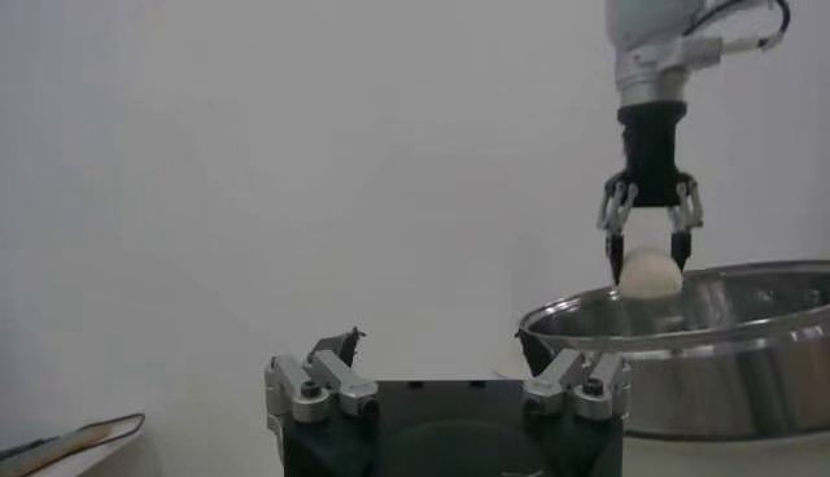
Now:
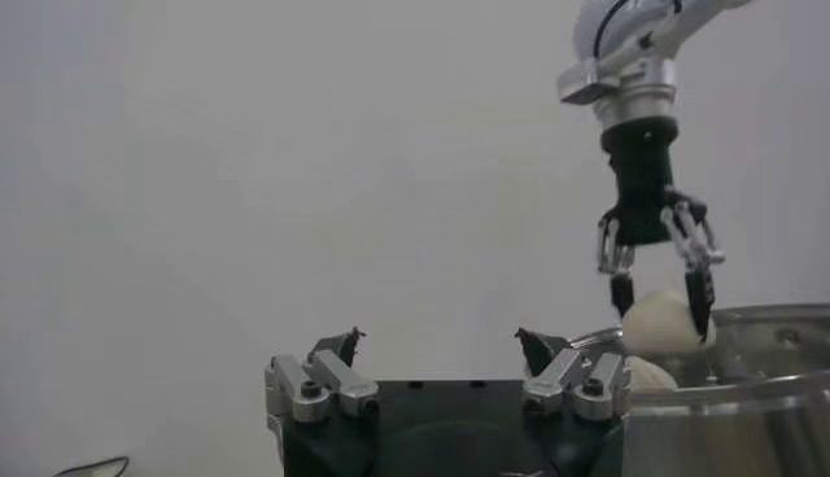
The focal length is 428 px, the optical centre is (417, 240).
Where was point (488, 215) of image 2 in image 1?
[484, 179]
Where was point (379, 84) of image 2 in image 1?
[374, 47]
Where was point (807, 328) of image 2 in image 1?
[785, 282]
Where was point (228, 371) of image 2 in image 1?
[234, 332]
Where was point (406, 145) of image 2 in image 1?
[402, 109]
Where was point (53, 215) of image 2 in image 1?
[53, 183]
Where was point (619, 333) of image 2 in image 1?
[611, 293]
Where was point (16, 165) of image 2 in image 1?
[10, 132]
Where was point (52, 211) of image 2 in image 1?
[51, 179]
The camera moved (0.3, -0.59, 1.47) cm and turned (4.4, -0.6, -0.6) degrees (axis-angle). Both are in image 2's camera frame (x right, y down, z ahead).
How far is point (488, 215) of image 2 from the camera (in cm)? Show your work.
Same point in image 1: (484, 179)
Lens distortion: small
Without the rotation = (484, 179) rotated by (-4.4, 0.6, 0.6) degrees = (489, 213)
Parallax in y = 213 - 215 = -2 px, too small to triangulate
Estimated depth ~ 69.2 cm
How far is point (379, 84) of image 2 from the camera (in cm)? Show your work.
Same point in image 1: (374, 47)
Lens distortion: small
Without the rotation = (374, 47) rotated by (-4.4, 0.6, 0.6) degrees = (382, 85)
Parallax in x = 382 - 379 = 3 px, too small to triangulate
Estimated depth ~ 69.8 cm
